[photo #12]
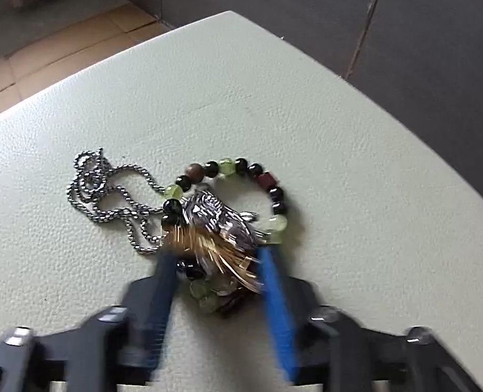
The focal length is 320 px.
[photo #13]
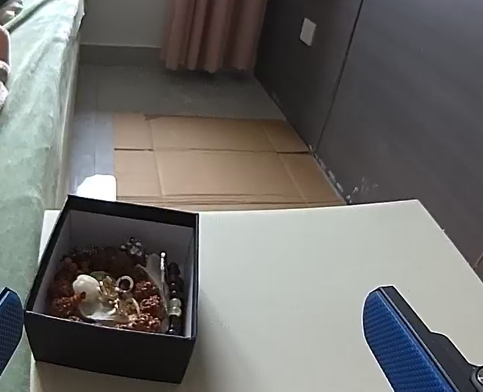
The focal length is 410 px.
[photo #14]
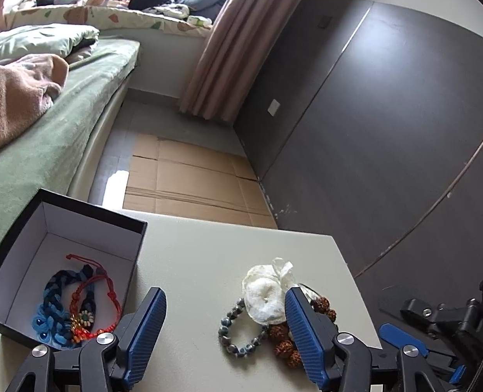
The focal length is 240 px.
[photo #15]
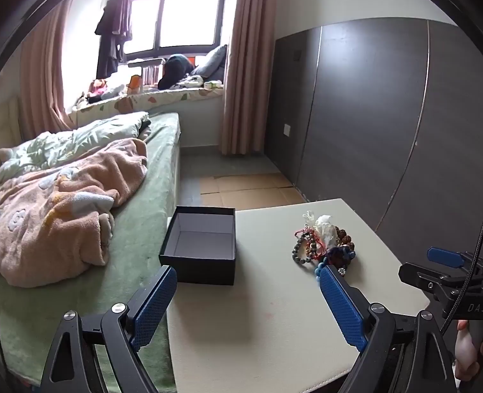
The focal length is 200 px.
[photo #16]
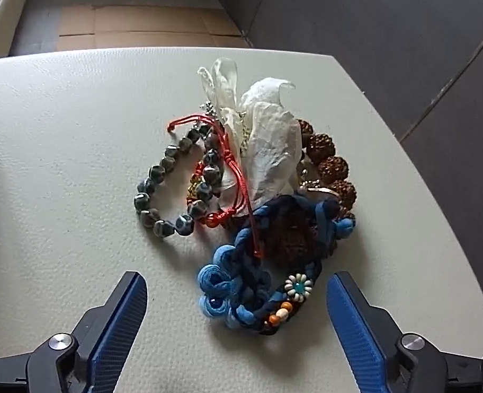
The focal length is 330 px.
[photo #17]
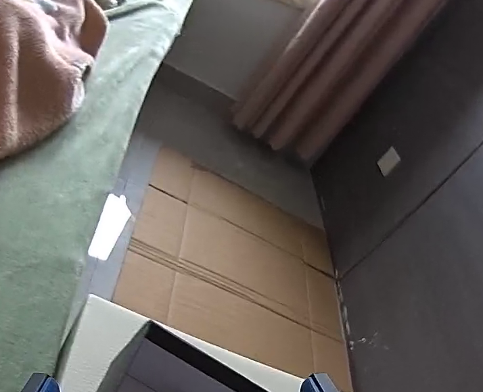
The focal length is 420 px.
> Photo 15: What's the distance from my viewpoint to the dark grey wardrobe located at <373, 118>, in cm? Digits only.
65.4
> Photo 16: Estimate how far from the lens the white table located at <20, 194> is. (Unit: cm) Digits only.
14.0
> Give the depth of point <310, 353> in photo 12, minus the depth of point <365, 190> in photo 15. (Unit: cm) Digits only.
-68.1
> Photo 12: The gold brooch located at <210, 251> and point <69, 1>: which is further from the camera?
point <69, 1>
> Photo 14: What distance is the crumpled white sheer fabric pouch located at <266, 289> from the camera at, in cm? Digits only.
22.4
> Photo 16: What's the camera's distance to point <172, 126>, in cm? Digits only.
19.3
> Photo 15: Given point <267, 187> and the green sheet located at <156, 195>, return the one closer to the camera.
green sheet located at <156, 195>
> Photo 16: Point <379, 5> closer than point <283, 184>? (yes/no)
no
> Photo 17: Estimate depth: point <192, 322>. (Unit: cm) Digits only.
87.0
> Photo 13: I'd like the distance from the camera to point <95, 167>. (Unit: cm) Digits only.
111.3
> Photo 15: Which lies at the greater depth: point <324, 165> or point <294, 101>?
point <294, 101>
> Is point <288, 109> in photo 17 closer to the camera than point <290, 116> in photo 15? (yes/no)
no
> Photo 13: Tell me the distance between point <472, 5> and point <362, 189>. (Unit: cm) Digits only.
59.7
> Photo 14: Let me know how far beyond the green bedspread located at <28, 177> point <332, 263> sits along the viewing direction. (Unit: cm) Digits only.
12.9
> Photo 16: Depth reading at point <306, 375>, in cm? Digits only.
13.7
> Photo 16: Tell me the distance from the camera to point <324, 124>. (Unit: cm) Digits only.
24.2
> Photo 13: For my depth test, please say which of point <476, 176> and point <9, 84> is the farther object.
point <476, 176>
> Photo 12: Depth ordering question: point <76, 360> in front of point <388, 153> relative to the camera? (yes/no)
yes
